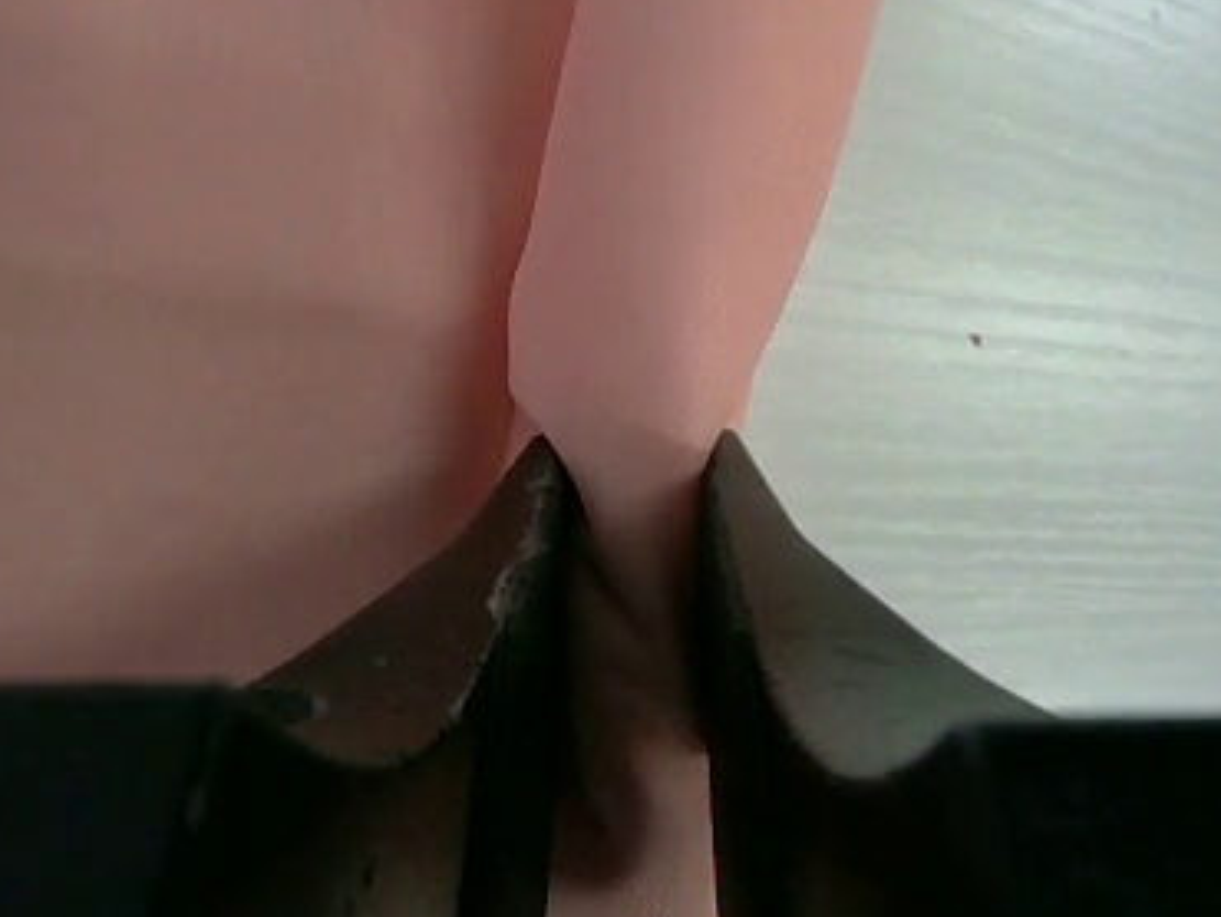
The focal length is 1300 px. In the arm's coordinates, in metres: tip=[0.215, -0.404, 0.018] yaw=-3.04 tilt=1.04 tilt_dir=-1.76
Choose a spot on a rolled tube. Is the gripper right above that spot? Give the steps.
Rolled tube: at (760, 1)
Spot straight below the gripper: (624, 464)
Error right in the picture ≈ 0.008 m
Error up in the picture ≈ 0.050 m
Picture right, in the arm's axes = (cos(yaw), sin(yaw)) = (cos(-3.04), sin(-3.04)) = (-0.995, -0.101)
Picture up, in the arm's axes = (-sin(yaw), cos(yaw)) = (0.101, -0.995)
Move = error right × picture right + error up × picture up = 0.008 × (-0.995, -0.101) + 0.050 × (0.101, -0.995) = (-0.003, -0.051) m
New position = tip + move = (0.215, -0.404) + (-0.003, -0.051) = (0.212, -0.455) m
Length of the move = √((-0.003)² + (-0.051)²) = 0.051 m
Lined up (within 0.02 m)? 0.051 ≥ 0.02, so no
